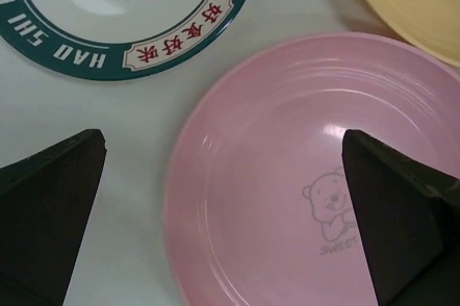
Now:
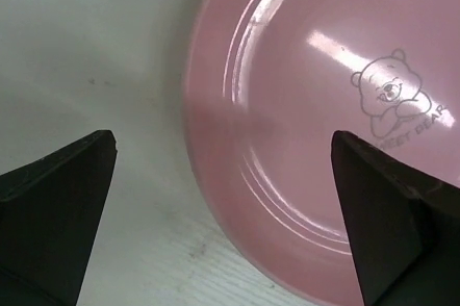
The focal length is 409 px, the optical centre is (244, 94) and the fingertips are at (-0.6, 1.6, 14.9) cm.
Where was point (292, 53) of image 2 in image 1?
[256, 169]
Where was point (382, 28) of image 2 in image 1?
[326, 150]
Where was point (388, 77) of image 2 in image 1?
[334, 190]
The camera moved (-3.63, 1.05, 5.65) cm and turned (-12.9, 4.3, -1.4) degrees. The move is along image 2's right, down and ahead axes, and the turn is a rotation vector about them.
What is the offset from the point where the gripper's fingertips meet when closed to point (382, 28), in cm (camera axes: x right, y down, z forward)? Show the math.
Match in image 1: (326, 150)
Lens distortion: small
With the camera's turn undone = (326, 150) rotated by (12.9, -4.3, 1.4) degrees = (294, 59)
Shift in x = 294 - 382 = -88 px
Pixels from centre = 294 - 244 = 50 px
Depth = (focal length * move right - pixels from centre * move ahead) / shift = (409 * (-3.63) - 50 * 5.65) / (-88) = (-1484.67 - 282.5) / (-88) = -1767.17 / (-88) = 20.1 cm
Right of the camera = (x - centre x) * depth / focal length = (382 - 244) * 20.1 / 409 = 6.8 cm
Down from the camera = (y - centre y) * depth / focal length = (28 - 94) * 20.1 / 409 = -3.2 cm
Offset = (right, down, depth) - fingertips = (6.8, -3.2, 20.1) - (-0.6, 1.6, 14.9) = (7.4, -4.8, 5.2) cm
Between the fingers? no
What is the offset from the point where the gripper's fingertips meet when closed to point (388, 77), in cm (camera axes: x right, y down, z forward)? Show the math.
Match in image 1: (334, 190)
Lens distortion: small
With the camera's turn undone = (334, 190) rotated by (12.9, -4.3, 1.4) degrees = (299, 97)
Shift in x = 299 - 388 = -89 px
Pixels from centre = 299 - 244 = 55 px
Depth = (focal length * move right - pixels from centre * move ahead) / shift = (409 * (-3.63) - 55 * 5.65) / (-89) = (-1484.67 - 310.75) / (-89) = -1795.42 / (-89) = 20.2 cm
Right of the camera = (x - centre x) * depth / focal length = (388 - 244) * 20.2 / 409 = 7.1 cm
Down from the camera = (y - centre y) * depth / focal length = (77 - 94) * 20.2 / 409 = -0.8 cm
Offset = (right, down, depth) - fingertips = (7.1, -0.8, 20.2) - (-0.6, 1.6, 14.9) = (7.7, -2.4, 5.3) cm
Between the fingers? no
